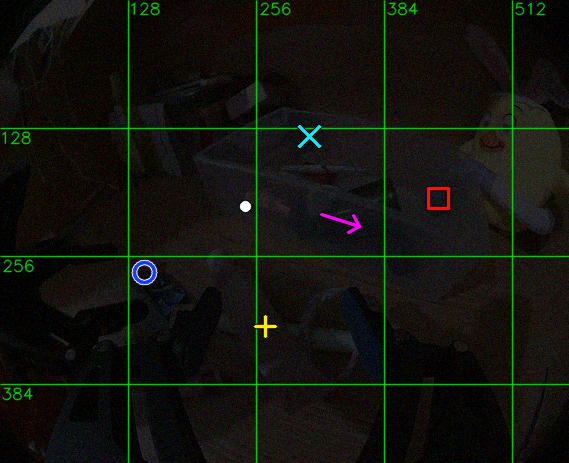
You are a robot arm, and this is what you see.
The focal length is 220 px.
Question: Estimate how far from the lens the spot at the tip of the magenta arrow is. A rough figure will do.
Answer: Roughly 14 cm from the viewpoint.

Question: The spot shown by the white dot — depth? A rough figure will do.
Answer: Maybe 21 cm.

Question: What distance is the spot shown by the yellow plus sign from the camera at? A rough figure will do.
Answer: That's 13 cm.

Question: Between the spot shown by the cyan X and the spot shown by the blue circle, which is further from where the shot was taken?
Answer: The spot shown by the cyan X, by depth.

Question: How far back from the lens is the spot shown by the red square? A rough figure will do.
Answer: Its depth is about 19 cm.

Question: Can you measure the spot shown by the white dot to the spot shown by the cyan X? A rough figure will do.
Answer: Best guess: 15 cm.

